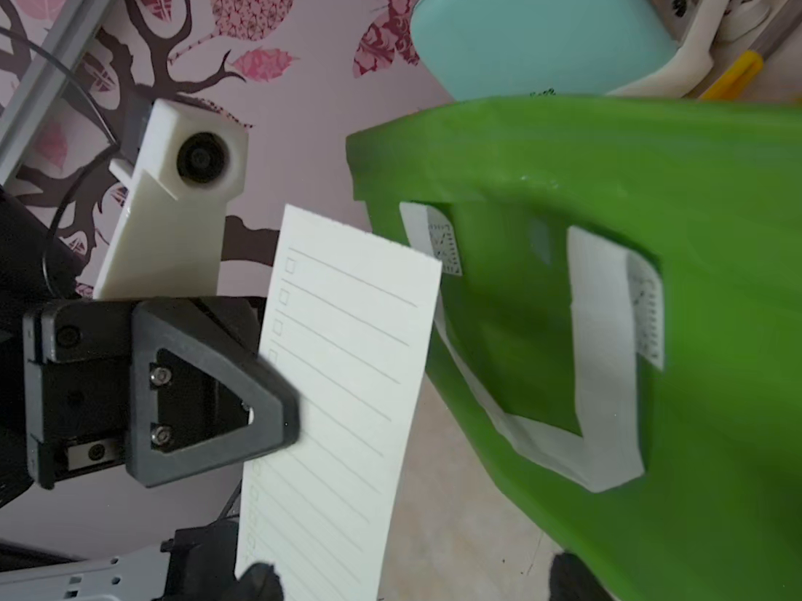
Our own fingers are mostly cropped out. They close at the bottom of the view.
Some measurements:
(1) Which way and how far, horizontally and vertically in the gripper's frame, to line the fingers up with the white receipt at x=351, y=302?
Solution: Left by 2.0 cm / up by 2.5 cm.
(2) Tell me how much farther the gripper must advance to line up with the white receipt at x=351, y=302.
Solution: 6.9 cm.
